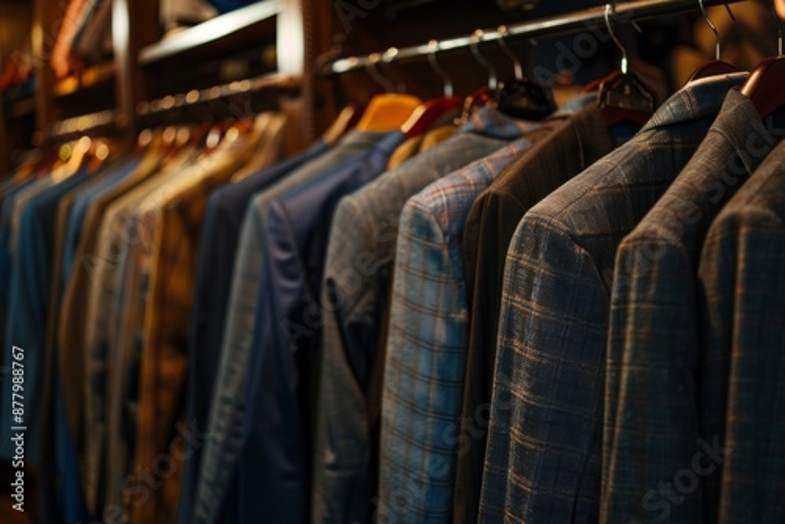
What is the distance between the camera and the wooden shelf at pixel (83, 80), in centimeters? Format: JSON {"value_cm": 444.1}
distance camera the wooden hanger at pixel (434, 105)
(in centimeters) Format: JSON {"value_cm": 252.9}
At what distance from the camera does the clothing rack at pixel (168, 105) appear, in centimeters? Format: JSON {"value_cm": 353.3}
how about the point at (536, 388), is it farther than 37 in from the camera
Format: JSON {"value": true}
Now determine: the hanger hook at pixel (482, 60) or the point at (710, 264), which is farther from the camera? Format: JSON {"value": "hanger hook at pixel (482, 60)"}
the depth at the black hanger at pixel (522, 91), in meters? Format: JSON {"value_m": 2.352}
